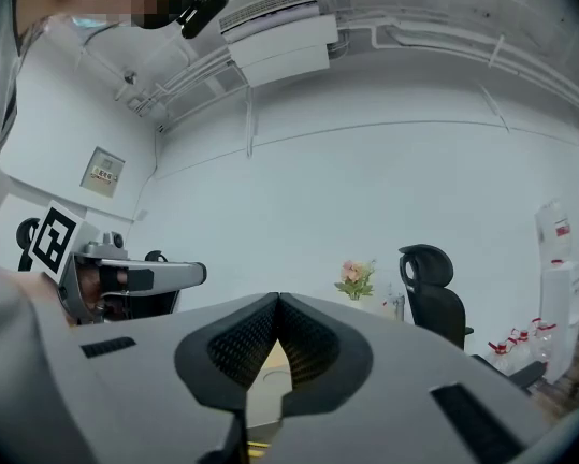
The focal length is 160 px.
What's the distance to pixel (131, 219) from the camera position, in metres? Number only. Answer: 1.666
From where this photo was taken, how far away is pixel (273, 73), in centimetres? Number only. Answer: 118.7
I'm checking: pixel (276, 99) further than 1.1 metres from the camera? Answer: Yep
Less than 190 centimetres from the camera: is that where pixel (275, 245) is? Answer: Yep
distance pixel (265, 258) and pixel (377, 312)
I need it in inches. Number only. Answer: 31.9
